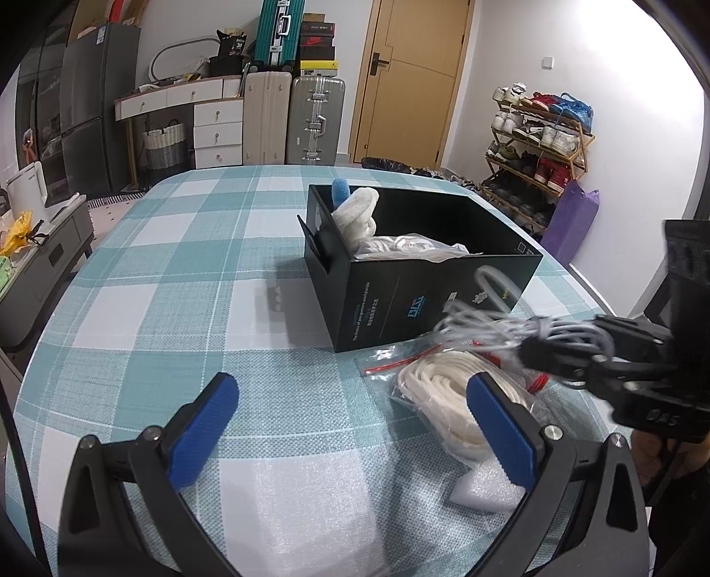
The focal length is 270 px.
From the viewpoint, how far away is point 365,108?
6.282 feet

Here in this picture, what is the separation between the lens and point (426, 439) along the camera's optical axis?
0.461 ft

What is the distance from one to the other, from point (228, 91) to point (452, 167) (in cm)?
205.7

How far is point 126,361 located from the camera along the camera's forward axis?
138 mm

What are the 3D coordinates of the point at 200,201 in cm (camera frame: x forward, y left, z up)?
(33.7, 22.3, 13.7)

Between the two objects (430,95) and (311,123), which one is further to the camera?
(430,95)

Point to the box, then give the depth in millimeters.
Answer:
[400,302], 166 millimeters

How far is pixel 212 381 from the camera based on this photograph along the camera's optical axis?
0.10 m

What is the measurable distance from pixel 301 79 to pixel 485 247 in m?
1.75

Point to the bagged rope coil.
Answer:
(444, 395)

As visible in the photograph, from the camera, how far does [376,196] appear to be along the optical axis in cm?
19.6

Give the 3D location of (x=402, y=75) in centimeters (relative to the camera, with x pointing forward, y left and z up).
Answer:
(173.5, -42.0, 187.5)

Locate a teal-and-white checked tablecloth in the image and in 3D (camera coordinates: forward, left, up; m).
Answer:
(178, 275), at (0.213, 0.161, 0.018)

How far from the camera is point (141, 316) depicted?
170 millimetres

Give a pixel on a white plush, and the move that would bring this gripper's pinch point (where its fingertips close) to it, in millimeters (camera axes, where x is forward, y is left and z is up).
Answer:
(357,213), offset (52, -3, 91)

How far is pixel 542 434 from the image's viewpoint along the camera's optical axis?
62 mm

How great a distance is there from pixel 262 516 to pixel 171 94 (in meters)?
2.06

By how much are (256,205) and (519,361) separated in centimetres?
34.9

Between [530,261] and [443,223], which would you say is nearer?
[530,261]

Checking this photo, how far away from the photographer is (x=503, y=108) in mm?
1268

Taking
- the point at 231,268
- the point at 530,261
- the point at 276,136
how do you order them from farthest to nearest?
the point at 276,136, the point at 231,268, the point at 530,261
